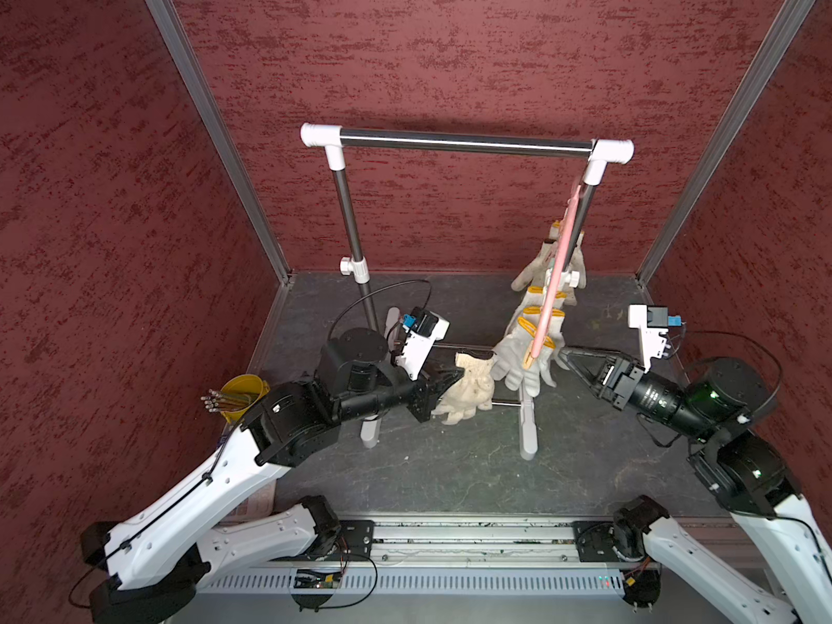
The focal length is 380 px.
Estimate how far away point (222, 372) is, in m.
0.943
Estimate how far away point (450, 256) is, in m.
1.198
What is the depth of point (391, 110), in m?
0.859
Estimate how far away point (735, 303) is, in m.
0.885
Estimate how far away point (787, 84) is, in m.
0.750
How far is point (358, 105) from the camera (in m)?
0.852
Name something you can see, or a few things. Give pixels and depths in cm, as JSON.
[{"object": "aluminium front rail", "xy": [454, 542], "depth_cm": 76.6}, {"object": "pencils in cup", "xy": [215, 401], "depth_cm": 75.4}]
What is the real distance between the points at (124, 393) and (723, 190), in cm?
134.1
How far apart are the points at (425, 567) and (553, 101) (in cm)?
101.4
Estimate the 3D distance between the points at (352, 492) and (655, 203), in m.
1.082
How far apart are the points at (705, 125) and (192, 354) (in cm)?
129.2
